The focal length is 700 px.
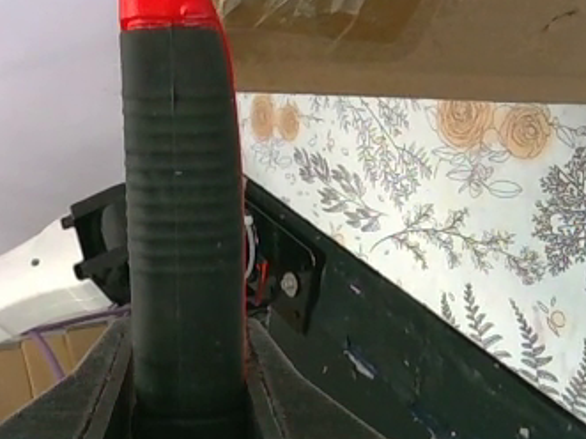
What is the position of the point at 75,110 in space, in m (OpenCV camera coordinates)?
(-0.250, -0.125, 0.778)

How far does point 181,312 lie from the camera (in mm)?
95

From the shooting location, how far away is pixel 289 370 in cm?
11.1

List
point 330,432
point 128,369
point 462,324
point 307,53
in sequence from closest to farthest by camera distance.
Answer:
point 330,432, point 128,369, point 307,53, point 462,324

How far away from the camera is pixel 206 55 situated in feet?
0.300

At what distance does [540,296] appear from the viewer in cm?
34.9

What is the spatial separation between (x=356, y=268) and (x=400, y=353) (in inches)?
2.60

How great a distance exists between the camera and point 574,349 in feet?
1.099

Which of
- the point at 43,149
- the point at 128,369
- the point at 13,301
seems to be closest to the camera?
the point at 128,369

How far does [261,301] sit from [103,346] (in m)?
0.457

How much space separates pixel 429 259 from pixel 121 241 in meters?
0.217

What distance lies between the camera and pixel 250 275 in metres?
0.571

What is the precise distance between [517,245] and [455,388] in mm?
96

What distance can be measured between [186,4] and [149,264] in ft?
0.114

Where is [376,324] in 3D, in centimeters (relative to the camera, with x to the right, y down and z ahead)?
(5.3, 6.9, 46.1)

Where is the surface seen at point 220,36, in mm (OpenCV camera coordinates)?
(-10, -24, 93)

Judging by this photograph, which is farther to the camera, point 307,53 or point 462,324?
point 462,324

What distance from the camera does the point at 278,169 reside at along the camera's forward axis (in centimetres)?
54.9

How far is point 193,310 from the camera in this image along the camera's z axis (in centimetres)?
9.5

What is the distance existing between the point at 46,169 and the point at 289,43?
27.51 inches

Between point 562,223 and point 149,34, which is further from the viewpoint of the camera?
point 562,223

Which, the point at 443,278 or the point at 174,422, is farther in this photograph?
the point at 443,278

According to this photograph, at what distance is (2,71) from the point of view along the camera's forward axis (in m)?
0.718
